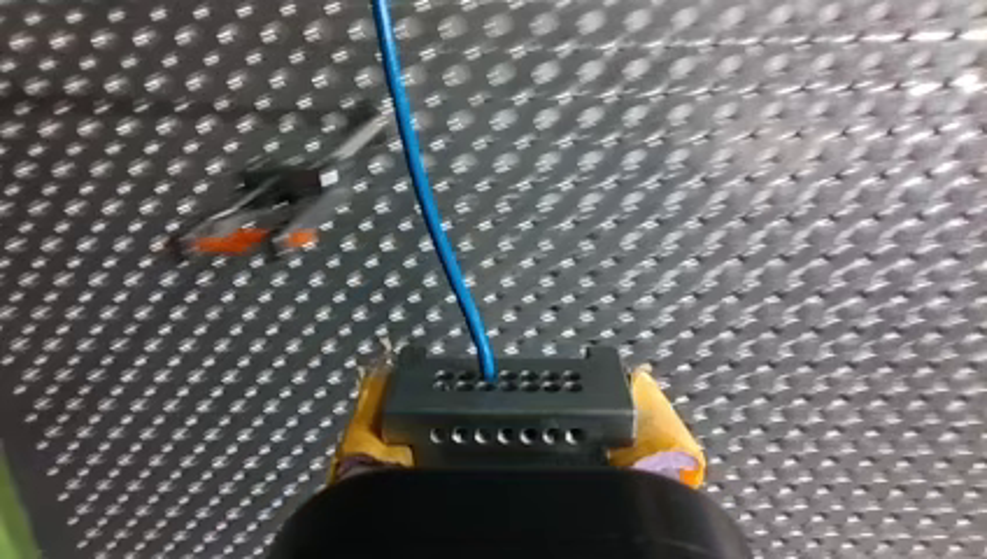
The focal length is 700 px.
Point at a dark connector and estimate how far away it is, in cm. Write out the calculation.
Location: (506, 394)
Opposite edges: (383, 405), (632, 408)
Span in pixels = √((632 - 383)² + (408 - 405)²) = 249 px
Actual span ≈ 4.1 cm
Distance from the camera = focal length · actual span / span in pixels = 700 · 4.1 / 249 = 11.5 cm
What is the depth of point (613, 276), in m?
0.350
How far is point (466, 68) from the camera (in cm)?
31.3
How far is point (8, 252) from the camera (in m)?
0.371
